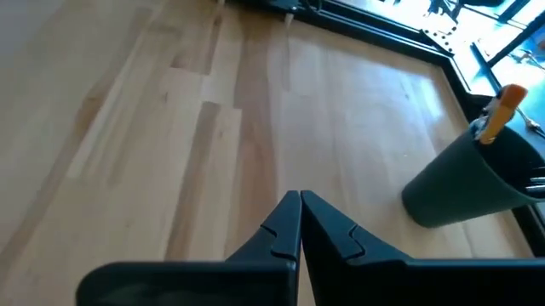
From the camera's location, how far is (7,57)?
10.06 inches

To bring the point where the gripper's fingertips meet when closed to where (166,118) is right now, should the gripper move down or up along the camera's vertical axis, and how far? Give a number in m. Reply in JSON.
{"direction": "up", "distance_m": 0.053}

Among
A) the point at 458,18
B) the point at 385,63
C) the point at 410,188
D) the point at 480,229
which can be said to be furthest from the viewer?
the point at 458,18

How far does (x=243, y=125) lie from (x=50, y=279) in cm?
19.9

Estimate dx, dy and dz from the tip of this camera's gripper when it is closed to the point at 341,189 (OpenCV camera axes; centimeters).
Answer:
(5.7, 2.1, 18.3)

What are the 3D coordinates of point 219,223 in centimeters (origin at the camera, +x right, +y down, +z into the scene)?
(-5.0, 6.0, 23.3)

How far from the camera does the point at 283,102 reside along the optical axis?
33.7cm

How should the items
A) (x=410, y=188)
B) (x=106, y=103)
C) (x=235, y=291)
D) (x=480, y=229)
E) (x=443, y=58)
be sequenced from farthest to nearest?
(x=443, y=58) → (x=480, y=229) → (x=410, y=188) → (x=106, y=103) → (x=235, y=291)

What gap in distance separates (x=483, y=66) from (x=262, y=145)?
3287mm

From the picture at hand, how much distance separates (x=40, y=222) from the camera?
0.194 metres

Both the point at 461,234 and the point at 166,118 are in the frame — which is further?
the point at 461,234

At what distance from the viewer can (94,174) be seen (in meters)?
0.223

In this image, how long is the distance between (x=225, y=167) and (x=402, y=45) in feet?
1.346

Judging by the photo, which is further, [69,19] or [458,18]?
[458,18]

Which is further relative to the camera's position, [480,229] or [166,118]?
[480,229]

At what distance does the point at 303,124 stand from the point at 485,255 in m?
0.250

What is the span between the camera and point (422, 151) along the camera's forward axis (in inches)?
14.47

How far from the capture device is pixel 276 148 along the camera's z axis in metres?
0.295

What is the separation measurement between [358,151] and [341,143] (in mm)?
24

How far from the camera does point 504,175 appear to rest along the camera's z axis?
258mm

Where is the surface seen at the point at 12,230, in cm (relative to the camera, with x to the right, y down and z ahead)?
(-18.2, 5.3, 18.6)

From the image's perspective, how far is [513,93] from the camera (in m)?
0.177

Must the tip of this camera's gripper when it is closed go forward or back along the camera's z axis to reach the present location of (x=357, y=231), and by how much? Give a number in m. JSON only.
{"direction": "back", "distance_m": 0.040}

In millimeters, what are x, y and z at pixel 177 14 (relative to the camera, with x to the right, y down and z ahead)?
(-135, -187, 367)

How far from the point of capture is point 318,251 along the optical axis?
0.076 meters

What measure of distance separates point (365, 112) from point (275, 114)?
5.29 inches

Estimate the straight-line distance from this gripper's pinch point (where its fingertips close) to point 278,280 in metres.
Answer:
0.076
